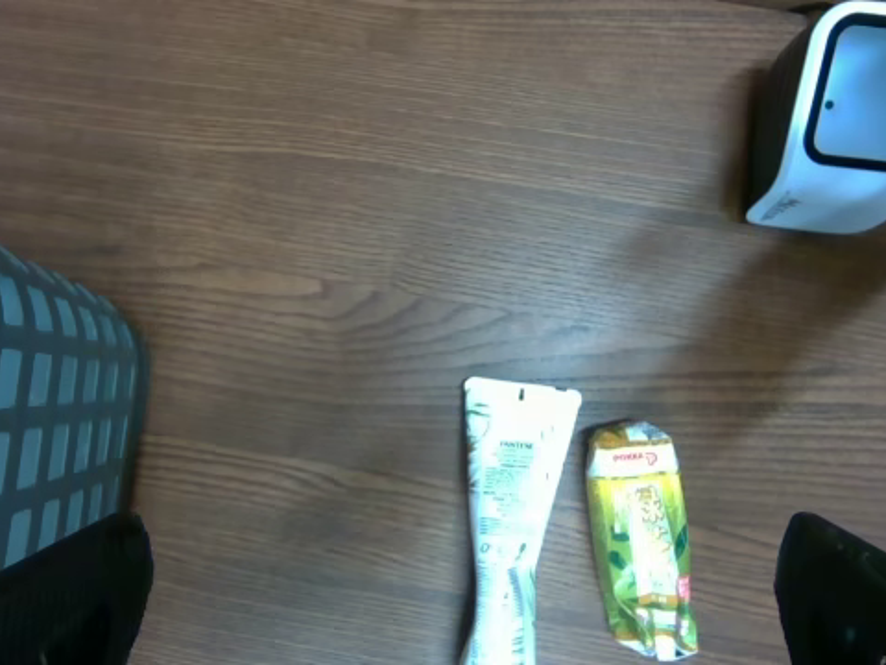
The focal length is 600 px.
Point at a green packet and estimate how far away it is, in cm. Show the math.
Position in the image: (634, 483)
Edges: (594, 546), (686, 537)
Size in the image = sqrt((686 - 594)^2 + (546 - 537)^2) = 92 px
Real size ≈ 5.5 cm
Depth = focal length * real size / size in the image = 600 * 5.5 / 92 = 35.9 cm
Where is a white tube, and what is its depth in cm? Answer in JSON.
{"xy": [519, 414], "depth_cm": 39.4}
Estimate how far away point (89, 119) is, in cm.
42.9
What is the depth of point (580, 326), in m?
0.417
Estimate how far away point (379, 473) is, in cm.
40.7
